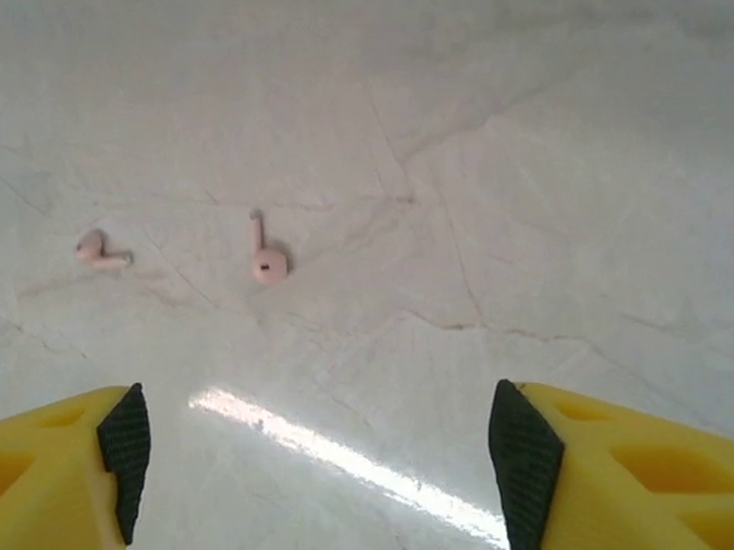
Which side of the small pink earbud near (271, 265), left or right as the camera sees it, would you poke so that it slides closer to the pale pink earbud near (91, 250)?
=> right
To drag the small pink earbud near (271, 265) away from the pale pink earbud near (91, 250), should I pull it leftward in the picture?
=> no
